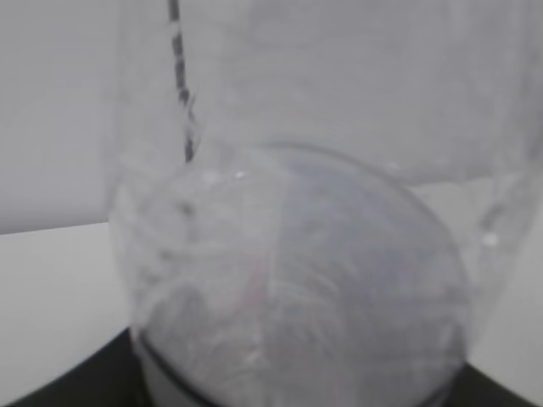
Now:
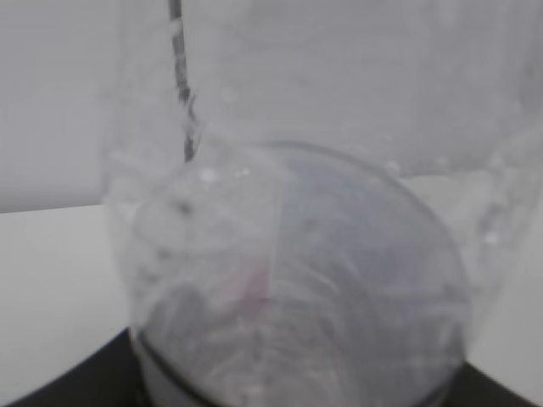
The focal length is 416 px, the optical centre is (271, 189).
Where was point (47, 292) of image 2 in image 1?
[79, 299]
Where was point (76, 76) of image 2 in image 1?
[93, 114]
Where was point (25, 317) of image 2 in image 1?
[63, 320]
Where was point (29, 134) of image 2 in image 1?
[52, 163]
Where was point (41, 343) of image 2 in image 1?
[80, 340]
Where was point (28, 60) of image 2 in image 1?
[52, 102]
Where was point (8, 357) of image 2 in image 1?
[54, 352]
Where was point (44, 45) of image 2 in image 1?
[66, 90]
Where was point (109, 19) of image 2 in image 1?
[122, 67]
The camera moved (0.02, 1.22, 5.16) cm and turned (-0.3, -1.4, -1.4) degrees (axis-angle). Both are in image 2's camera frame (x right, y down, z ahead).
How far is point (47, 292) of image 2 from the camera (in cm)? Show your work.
Match in image 1: (79, 299)
Lens distortion: small
Corrected for the turn = (79, 299) rotated by (0.3, 1.4, 1.4) degrees = (89, 291)
Disparity in x = 89 - 47 = 42 px
Pixels from centre = 89 - 271 = -182 px
Depth = (focal length · move right - pixels from centre · move ahead) / disparity = (416 · 0.02 - (-182) · 5.16) / 42 = (8.32 - (-939.12)) / 42 = 947.44 / 42 = 22.6 cm
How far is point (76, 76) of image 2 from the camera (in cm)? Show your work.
Match in image 1: (93, 114)
Lens distortion: small
Corrected for the turn = (93, 114) rotated by (0.3, 1.4, 1.4) degrees = (107, 108)
Disparity in y = 108 - 76 = 32 px
Pixels from centre = 108 - 189 = -81 px
Depth = (focal length · move down - pixels from centre · move ahead) / disparity = (416 · 1.22 - (-81) · 5.16) / 32 = (507.52 - (-417.96)) / 32 = 925.48 / 32 = 28.9 cm
